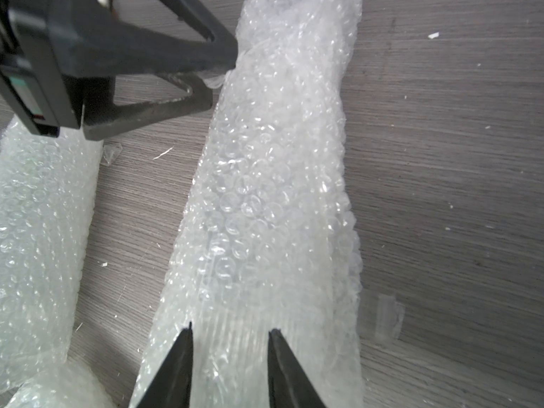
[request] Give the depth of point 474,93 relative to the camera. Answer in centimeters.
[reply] Point 474,93 appears at a camera distance of 18.8 cm.
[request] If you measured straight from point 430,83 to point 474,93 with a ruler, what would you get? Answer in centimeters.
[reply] Going straight from point 430,83 to point 474,93 covers 2.7 cm.
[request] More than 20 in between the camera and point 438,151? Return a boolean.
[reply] false
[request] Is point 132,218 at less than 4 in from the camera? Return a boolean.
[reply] false
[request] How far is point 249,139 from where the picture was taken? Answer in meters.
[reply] Point 249,139 lies at roughly 0.132 m from the camera.
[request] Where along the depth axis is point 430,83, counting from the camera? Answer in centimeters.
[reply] Point 430,83 sits 19.5 cm from the camera.
